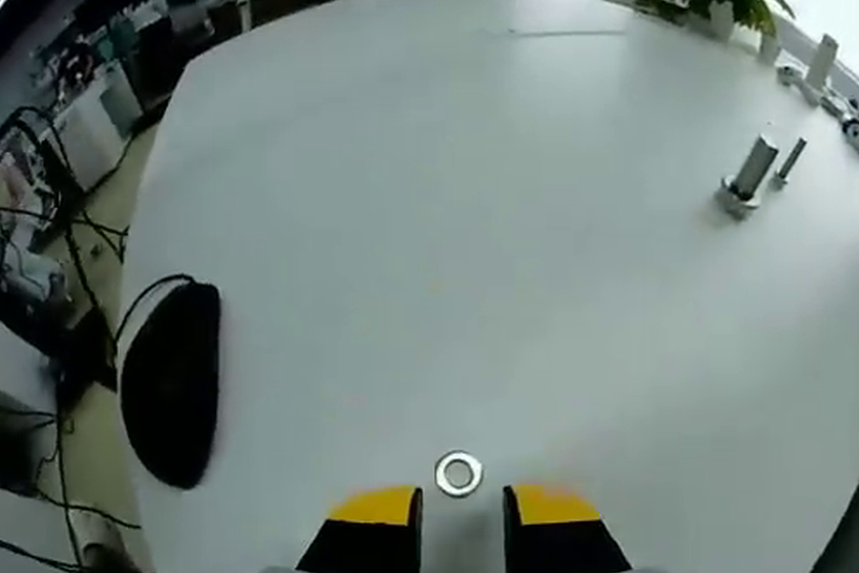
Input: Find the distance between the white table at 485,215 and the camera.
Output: approximately 20.9 centimetres
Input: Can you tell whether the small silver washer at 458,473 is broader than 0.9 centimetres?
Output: yes
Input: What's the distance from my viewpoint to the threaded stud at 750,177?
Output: approximately 18.3 centimetres
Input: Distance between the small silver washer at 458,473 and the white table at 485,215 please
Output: approximately 14.3 centimetres
